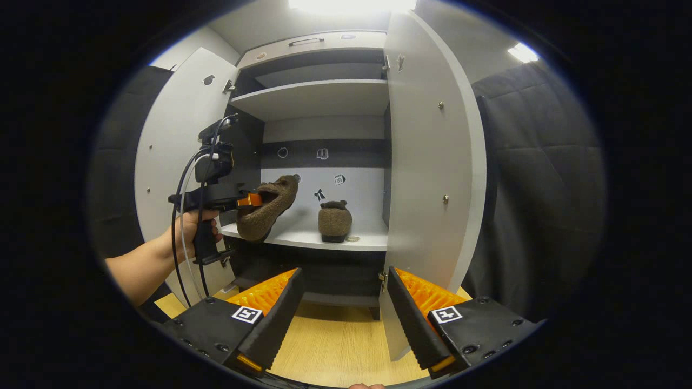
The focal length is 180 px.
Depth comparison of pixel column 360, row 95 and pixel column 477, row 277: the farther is pixel column 477, row 277.
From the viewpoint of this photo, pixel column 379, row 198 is 63.6cm away.
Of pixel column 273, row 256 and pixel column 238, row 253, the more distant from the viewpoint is pixel column 273, row 256.
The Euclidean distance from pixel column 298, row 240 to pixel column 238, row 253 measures 26.6cm.
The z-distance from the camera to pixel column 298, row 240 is 39.7cm.
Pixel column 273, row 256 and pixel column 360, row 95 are 70.9cm apart.
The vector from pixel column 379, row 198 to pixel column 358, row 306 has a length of 42.5cm.
